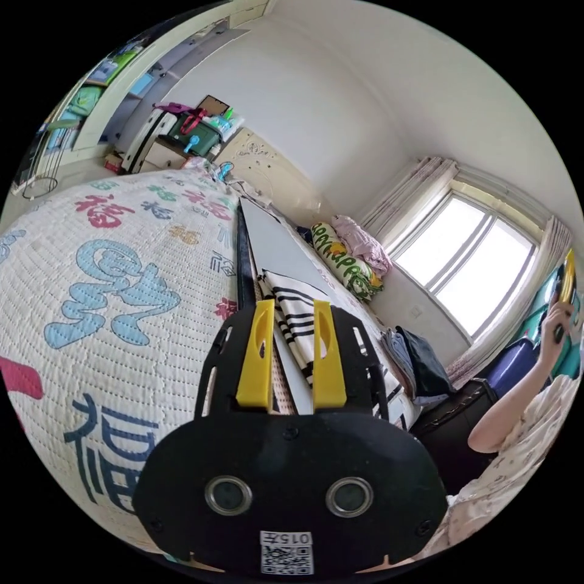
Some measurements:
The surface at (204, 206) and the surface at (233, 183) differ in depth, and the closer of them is the surface at (204, 206).
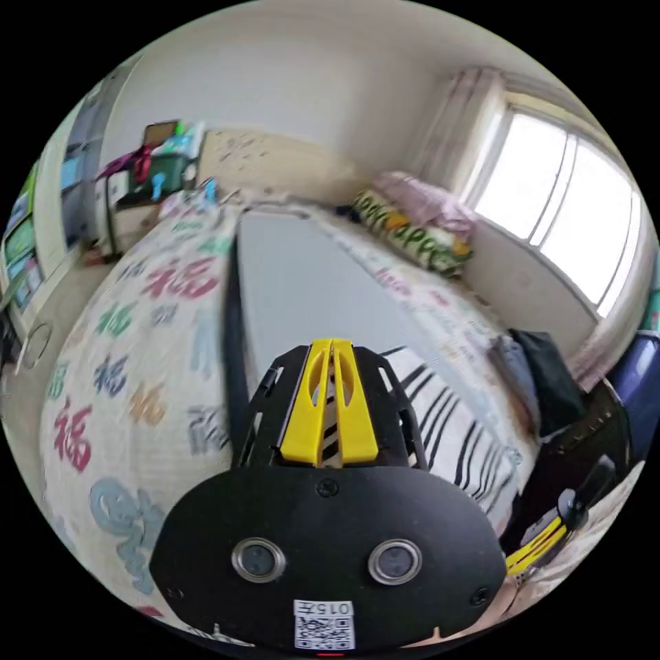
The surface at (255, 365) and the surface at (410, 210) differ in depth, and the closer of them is the surface at (255, 365).
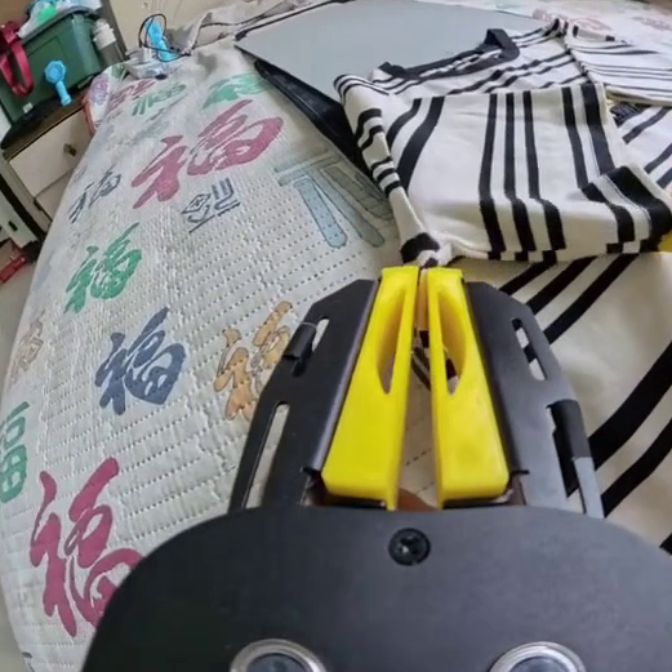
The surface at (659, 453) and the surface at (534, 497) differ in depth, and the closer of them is the surface at (534, 497).
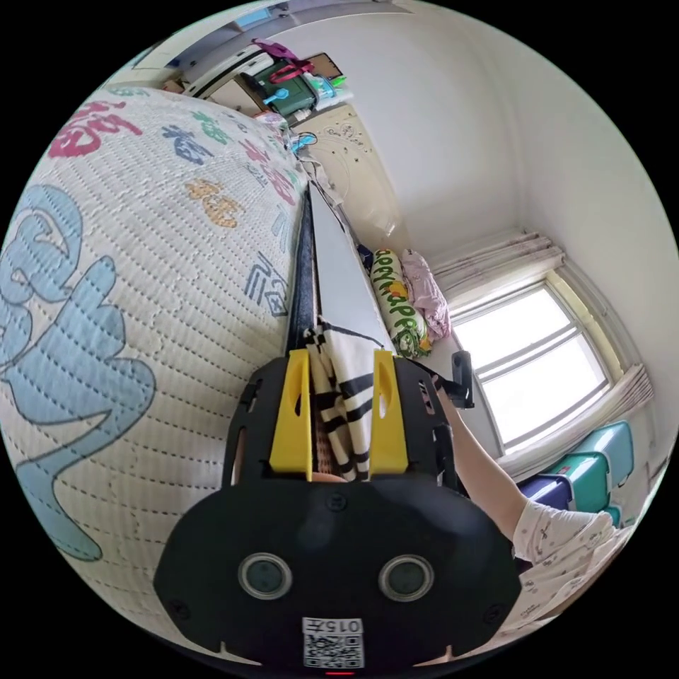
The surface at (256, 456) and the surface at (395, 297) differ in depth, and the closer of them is the surface at (256, 456).
